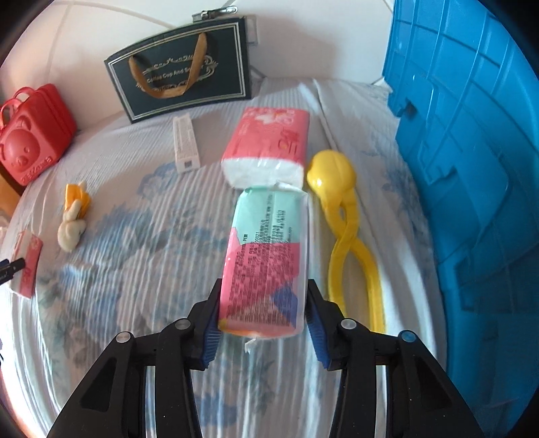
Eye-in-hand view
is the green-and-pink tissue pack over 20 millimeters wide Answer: Yep.
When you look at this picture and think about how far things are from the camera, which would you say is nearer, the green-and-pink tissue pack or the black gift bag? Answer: green-and-pink tissue pack
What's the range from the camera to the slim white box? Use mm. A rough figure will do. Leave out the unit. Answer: 264
